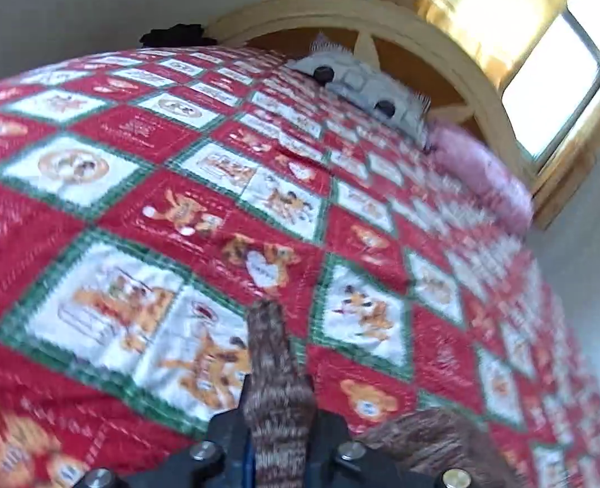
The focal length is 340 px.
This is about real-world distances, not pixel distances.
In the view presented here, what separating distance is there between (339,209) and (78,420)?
314 mm

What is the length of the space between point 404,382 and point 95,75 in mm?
483

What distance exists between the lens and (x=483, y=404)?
25.4 cm

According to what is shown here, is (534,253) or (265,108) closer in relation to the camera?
(265,108)

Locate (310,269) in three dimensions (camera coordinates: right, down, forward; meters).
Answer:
(0.008, 0.020, 0.261)

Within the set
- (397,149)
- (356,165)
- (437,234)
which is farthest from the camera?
(397,149)

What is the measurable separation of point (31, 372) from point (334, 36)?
164.9 centimetres

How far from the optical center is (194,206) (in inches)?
9.55

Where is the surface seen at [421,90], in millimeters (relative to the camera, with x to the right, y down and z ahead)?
(577, -746, 1446)

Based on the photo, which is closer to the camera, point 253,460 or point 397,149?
point 253,460

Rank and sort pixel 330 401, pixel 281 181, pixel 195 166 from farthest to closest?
pixel 281 181 → pixel 195 166 → pixel 330 401

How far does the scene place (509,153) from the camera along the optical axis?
4.900ft

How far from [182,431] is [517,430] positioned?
0.327 meters

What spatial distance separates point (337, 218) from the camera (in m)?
0.348

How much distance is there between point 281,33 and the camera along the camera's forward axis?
1.379 m

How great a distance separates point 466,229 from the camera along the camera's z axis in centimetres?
72.0

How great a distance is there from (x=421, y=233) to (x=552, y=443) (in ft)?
1.116

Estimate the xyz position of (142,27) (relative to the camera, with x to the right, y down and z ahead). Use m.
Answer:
(-0.756, -1.146, 1.351)

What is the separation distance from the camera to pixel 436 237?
50.2 cm

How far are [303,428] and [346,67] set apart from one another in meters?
1.384

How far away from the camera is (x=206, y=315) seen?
17.7 centimetres

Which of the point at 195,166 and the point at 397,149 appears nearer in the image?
the point at 195,166

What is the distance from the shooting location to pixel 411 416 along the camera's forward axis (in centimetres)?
15.5
